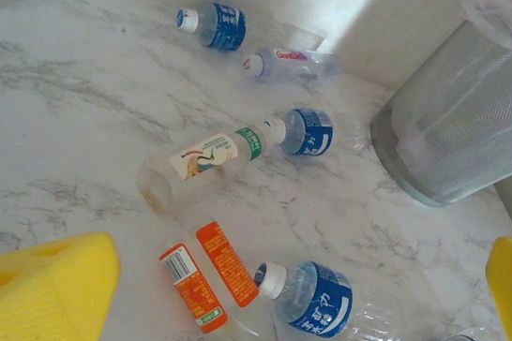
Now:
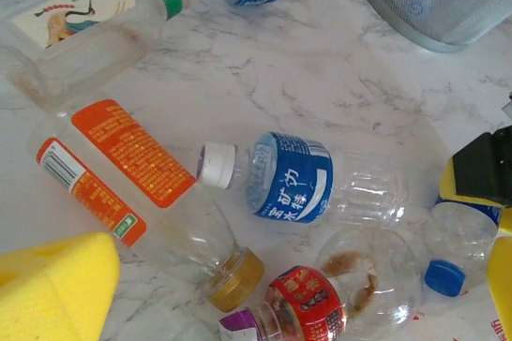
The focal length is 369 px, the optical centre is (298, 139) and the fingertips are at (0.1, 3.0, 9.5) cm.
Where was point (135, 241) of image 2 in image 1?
[215, 329]
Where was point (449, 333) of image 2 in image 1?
out of view
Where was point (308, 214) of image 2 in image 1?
[330, 331]
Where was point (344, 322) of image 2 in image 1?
out of view
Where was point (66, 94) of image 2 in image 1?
[177, 207]
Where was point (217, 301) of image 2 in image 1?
out of view
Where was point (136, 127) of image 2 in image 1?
[229, 244]
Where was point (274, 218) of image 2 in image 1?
[303, 329]
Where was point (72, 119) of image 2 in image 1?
[196, 233]
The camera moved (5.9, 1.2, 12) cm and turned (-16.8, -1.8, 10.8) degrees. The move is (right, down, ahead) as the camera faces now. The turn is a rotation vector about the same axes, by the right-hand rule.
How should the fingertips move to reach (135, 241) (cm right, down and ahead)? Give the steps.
In image 1: (215, 329)
Lens distortion: small
Corrected for the turn = (215, 329) rotated by (16.8, 1.8, -10.8) degrees = (258, 216)
Disparity in x = 258 − 135 = 123 px
Pixels from centre = 258 − 298 = -40 px
Depth = (focal length × move right − pixels from centre × move ahead) ÷ disparity = (369 × 5.9 − (-40) × 12) ÷ 123 = (2177.1 − (-480)) ÷ 123 = 2657.1 ÷ 123 = 21.6 cm
Right of the camera = (x − centre x) × depth ÷ focal length = (135 − 298) × 21.6 ÷ 369 = -9.5 cm
Down from the camera = (y − centre y) × depth ÷ focal length = (241 − 139) × 21.6 ÷ 369 = 6.0 cm
Offset = (right, down, depth) − fingertips = (-9.5, 6.0, 21.6) − (0.1, 3.0, 9.5) = (-9.6, 3.0, 12.1) cm
Between the fingers? no
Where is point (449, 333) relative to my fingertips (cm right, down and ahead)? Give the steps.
In image 1: out of view, so can't triangulate
Estimated depth ≈ 27.8 cm
Right of the camera ≈ 11.5 cm
Down from the camera ≈ 14.8 cm
Offset = (right, down, depth) − fingertips = (11.5, 14.8, 27.8) − (0.1, 3.0, 9.5) = (11.4, 11.8, 18.3) cm
Between the fingers? no
